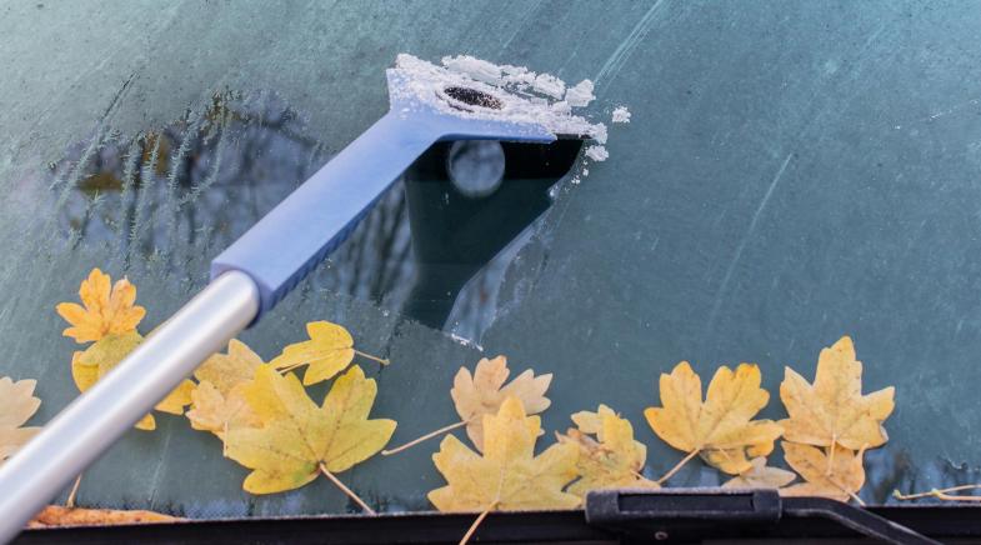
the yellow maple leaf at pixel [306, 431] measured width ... 2.9 inches
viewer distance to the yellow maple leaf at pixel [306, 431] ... 23.8 inches
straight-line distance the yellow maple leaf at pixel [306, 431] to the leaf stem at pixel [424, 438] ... 2.1 inches
